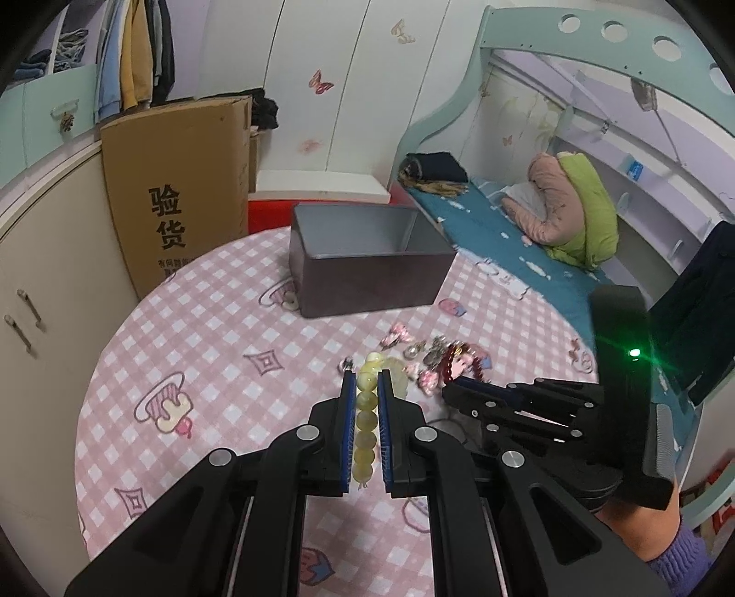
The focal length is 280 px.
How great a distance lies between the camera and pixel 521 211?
1347 millimetres

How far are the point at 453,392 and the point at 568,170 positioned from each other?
157.5 cm

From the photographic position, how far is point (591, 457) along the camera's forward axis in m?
0.09

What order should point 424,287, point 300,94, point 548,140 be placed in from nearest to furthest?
point 424,287 < point 300,94 < point 548,140

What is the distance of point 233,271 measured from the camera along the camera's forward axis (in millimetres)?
275

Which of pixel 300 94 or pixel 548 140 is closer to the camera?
pixel 300 94

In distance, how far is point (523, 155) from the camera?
62.57 inches

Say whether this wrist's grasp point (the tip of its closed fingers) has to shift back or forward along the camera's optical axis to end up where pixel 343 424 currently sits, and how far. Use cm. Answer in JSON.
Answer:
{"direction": "back", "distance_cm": 4.6}

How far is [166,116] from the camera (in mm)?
461

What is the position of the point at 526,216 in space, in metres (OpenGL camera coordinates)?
(0.851, 0.494, -1.319)

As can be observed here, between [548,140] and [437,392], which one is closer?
[437,392]

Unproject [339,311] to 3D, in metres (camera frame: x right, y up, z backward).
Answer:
(-0.027, -0.003, -0.259)

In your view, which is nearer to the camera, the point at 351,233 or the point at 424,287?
the point at 424,287

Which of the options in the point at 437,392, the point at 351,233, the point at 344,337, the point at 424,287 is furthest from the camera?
the point at 351,233

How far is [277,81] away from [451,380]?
1475mm

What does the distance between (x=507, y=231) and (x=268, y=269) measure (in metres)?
1.33

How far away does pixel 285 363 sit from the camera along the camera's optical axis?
0.21 meters

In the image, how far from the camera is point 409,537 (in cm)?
13.7

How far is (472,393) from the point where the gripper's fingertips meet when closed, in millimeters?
97

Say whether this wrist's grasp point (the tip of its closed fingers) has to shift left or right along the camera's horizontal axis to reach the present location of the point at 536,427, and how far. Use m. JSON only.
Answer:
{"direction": "right", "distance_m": 0.093}

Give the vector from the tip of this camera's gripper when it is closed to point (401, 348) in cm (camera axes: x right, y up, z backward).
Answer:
(2.9, -0.1, -12.2)

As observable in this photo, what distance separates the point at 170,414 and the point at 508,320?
0.35 metres

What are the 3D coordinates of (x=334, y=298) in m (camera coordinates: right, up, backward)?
(-0.030, 0.008, -0.244)

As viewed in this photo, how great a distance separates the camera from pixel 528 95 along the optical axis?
1238mm

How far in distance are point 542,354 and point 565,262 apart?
131.1cm

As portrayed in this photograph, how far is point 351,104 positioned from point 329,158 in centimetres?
32.5

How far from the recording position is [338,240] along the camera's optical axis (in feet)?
1.03
